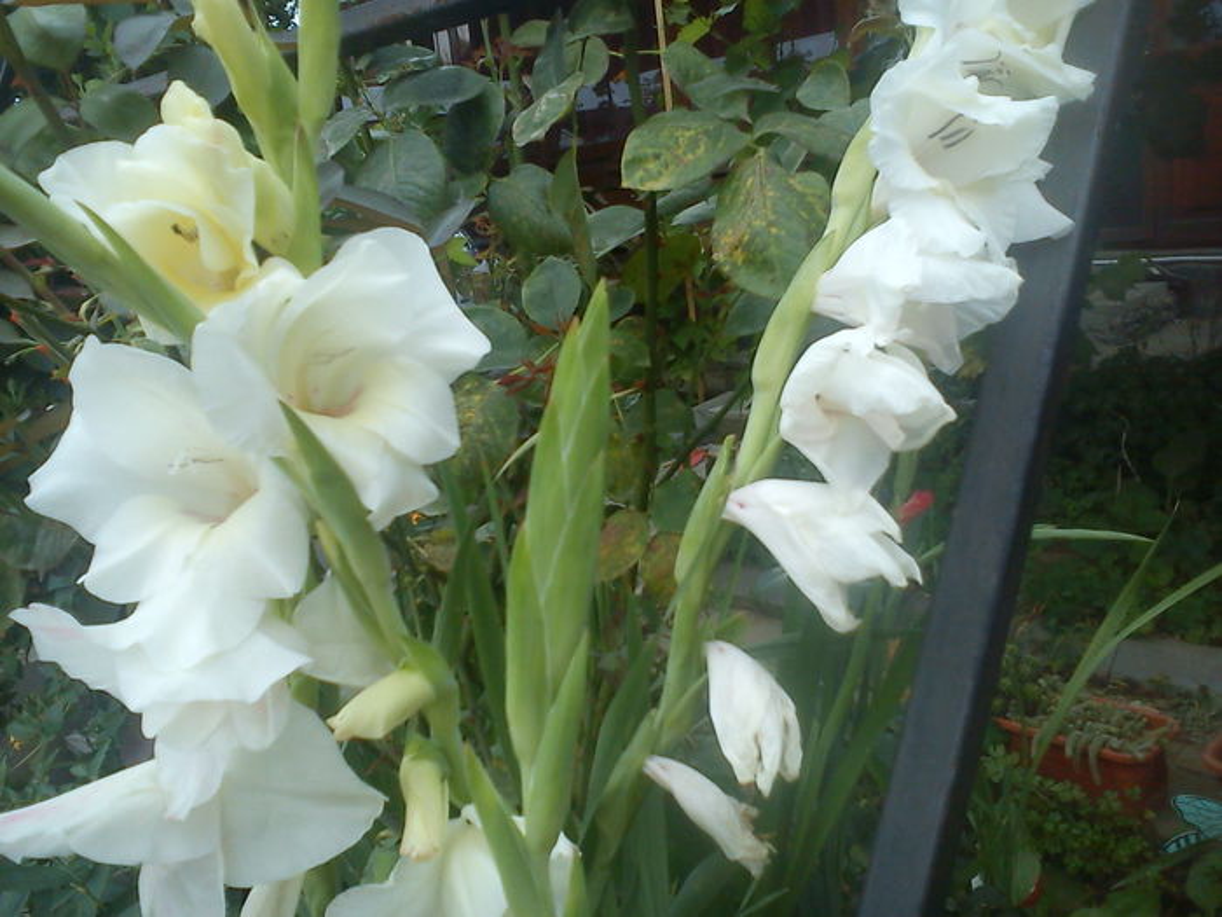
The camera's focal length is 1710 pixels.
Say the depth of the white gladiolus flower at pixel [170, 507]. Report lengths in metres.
Estimated at 0.590m.
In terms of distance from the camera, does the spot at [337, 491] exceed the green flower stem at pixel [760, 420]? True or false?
False
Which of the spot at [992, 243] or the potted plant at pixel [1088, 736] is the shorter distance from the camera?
The nearer one is the spot at [992, 243].
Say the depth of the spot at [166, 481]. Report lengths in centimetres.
Approximately 59.7cm.
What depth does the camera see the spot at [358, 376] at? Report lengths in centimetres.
Maybe 59.9cm.
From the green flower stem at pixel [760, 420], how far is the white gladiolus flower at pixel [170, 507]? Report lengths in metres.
They're about 0.218m apart.
